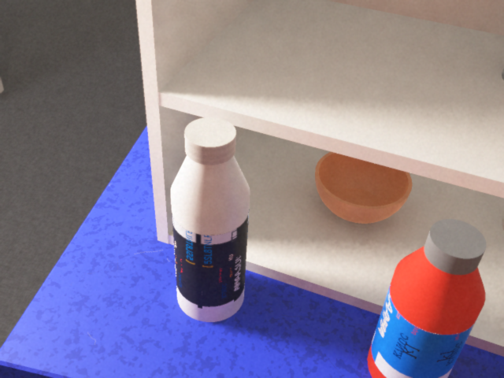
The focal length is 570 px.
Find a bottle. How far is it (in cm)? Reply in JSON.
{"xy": [210, 223], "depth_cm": 34.5}
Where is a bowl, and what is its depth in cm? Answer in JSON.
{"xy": [361, 188], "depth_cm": 50.9}
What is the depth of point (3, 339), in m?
1.27
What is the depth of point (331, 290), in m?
0.43
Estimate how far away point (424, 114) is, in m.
0.37
